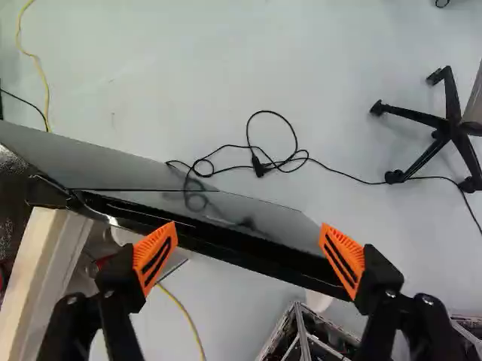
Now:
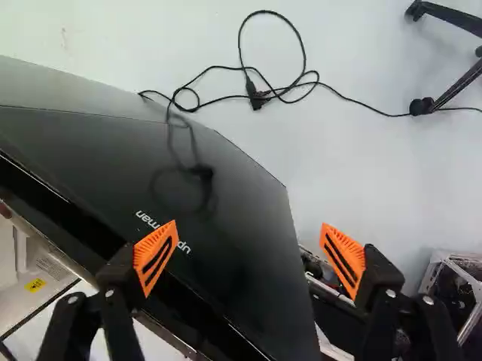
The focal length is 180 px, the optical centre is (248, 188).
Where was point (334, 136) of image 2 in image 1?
[325, 199]
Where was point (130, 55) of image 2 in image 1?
[163, 135]
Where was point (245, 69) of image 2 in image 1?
[251, 148]
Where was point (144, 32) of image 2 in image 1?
[176, 120]
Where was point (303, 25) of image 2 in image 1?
[294, 120]
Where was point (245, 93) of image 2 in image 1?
[251, 164]
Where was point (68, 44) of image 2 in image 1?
[115, 124]
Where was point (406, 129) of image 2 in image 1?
[383, 194]
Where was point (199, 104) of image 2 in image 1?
[214, 171]
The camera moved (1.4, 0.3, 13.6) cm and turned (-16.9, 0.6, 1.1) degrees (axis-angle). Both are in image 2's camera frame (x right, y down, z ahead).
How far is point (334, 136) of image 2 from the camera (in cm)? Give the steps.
In image 1: (325, 199)
Lens distortion: small
Corrected for the turn = (325, 199) rotated by (16.9, -0.6, -1.1) degrees = (325, 144)
Shift in x = 325 - 334 = -9 px, too small to triangulate
Estimated depth: about 84.0 cm
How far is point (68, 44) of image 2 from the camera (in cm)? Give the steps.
In image 1: (115, 124)
Lens distortion: too large to triangulate
Estimated depth: about 88.5 cm
